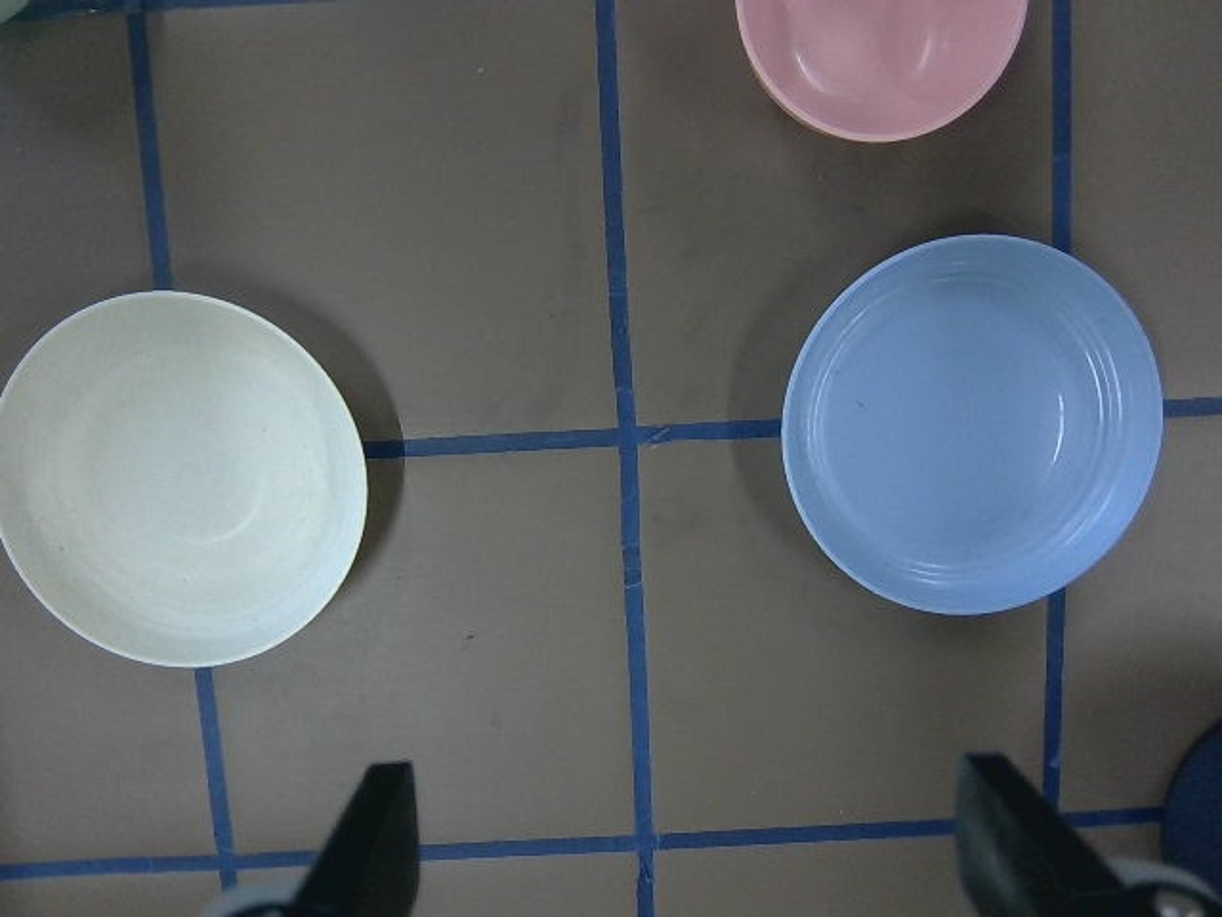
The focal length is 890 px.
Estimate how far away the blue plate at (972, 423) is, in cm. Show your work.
Actual size ≈ 20.2 cm
Edge pixels: (834, 563), (1111, 286)
Size in the image = √((1111 − 834)² + (563 − 286)²) = 392 px
Depth = focal length × actual size / size in the image = 890 × 20.2 / 392 = 45.9 cm
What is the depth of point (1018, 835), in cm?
12.4
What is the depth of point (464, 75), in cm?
46.3
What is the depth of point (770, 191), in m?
0.47
